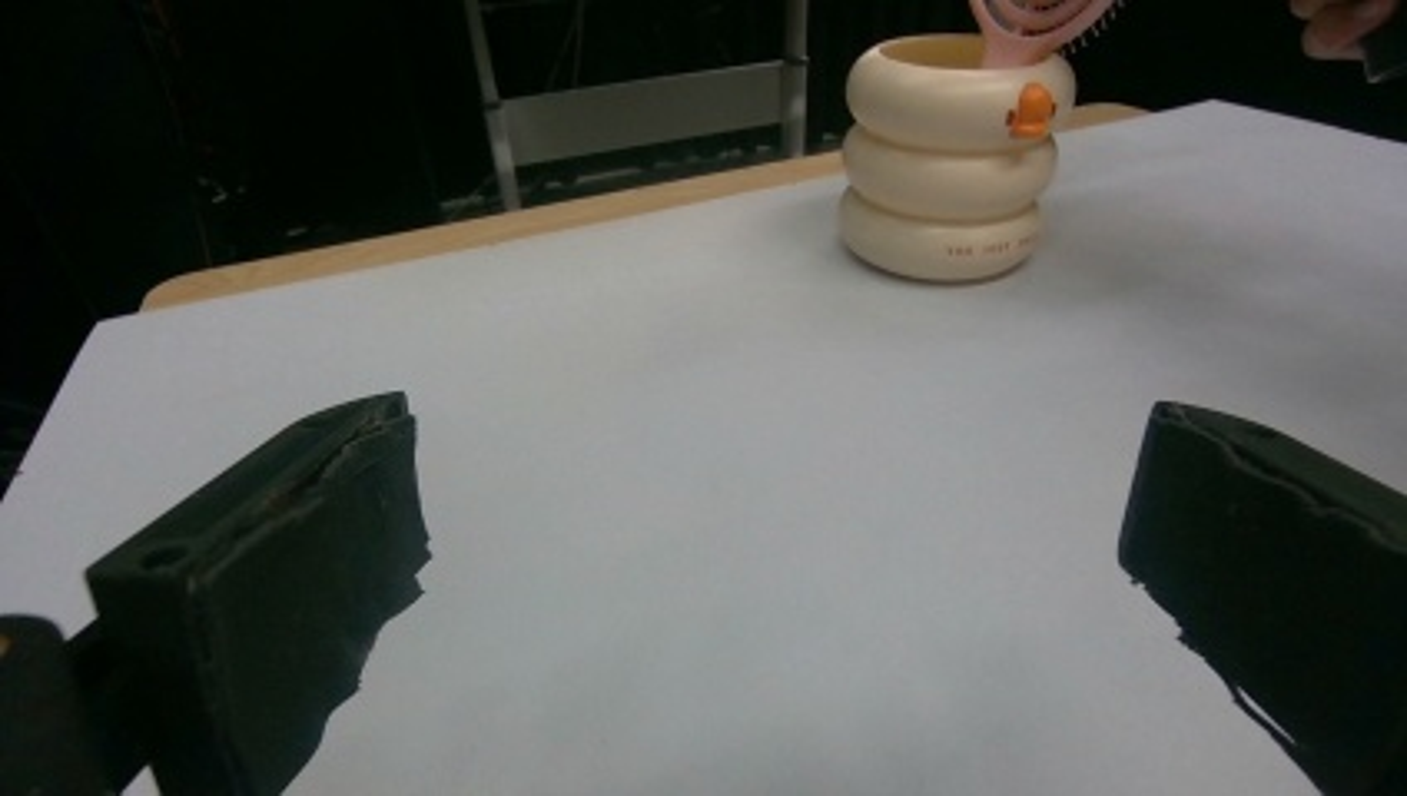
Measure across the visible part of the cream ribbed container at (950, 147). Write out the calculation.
Real size ≈ 9.0 cm
Edge pixels: (852, 135), (1046, 182)
Size in pixels = √((1046 - 852)² + (182 - 135)²) = 200 px
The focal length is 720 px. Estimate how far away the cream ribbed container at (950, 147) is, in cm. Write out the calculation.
Depth = focal length · real size / size in pixels = 720 · 9.0 / 200 = 32.4 cm
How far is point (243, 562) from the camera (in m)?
0.059
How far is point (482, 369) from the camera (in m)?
0.306
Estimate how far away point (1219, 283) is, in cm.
34.5
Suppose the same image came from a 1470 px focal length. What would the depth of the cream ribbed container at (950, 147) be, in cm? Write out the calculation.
Depth = focal length · real size / size in pixels = 1470 · 9.0 / 200 = 66.2 cm
